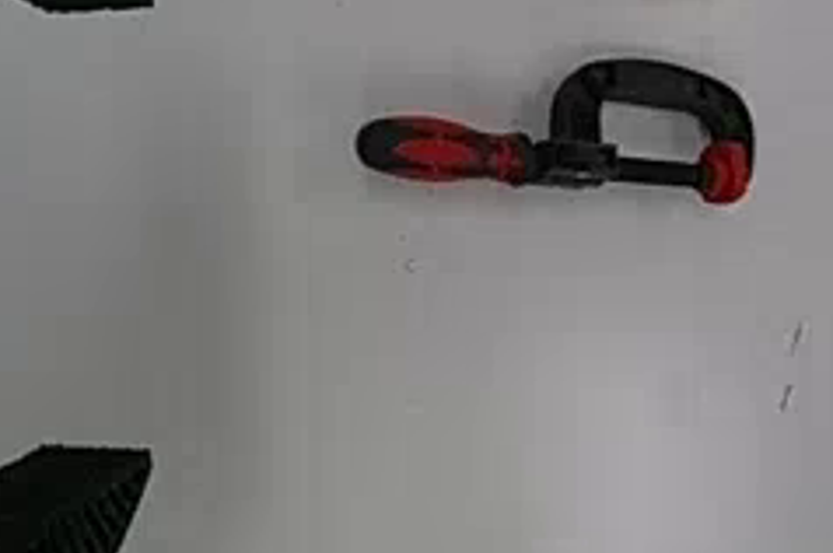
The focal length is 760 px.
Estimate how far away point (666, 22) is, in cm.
37.0
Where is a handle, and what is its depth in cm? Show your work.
Location: (411, 148)
Edges: (358, 146), (533, 152)
Size in pixels = √((533 − 358)² + (152 − 146)²) = 175 px
True size ≈ 7.4 cm
Distance from the camera = focal length × true size / size in pixels = 760 × 7.4 / 175 = 32.1 cm
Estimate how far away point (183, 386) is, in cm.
31.2
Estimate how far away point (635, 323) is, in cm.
39.8
